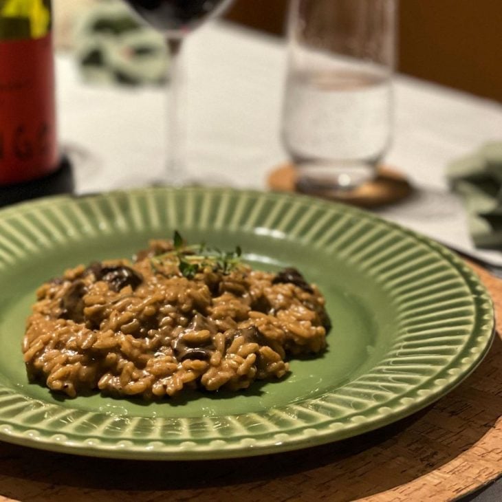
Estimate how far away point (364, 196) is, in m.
0.908
